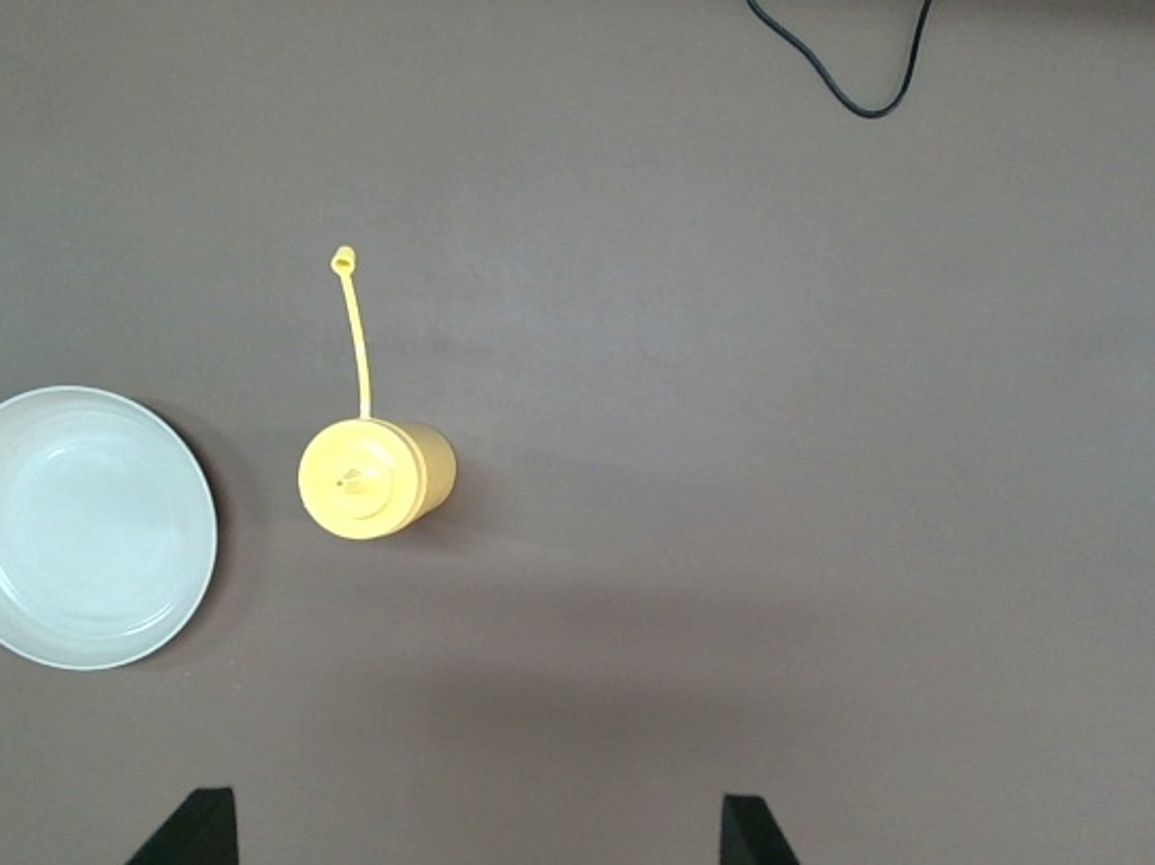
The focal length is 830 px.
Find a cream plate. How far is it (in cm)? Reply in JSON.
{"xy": [73, 523], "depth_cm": 58.6}
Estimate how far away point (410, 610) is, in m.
0.591
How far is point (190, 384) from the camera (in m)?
0.581
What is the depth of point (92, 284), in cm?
57.7
